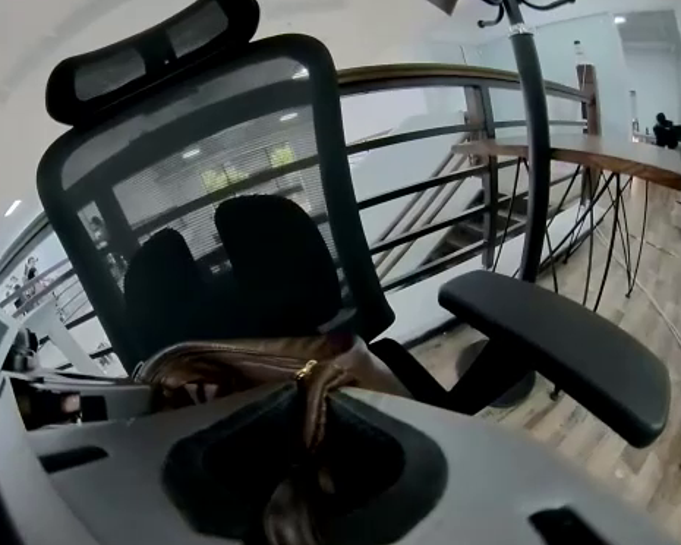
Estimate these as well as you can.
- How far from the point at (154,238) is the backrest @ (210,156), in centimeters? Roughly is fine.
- around 14 centimeters
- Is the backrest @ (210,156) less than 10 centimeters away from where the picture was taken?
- nope
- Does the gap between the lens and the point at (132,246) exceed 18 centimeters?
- yep
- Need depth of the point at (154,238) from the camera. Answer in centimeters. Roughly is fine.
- around 24 centimeters
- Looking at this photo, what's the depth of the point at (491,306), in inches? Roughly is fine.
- around 8 inches
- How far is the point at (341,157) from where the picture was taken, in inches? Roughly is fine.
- around 12 inches
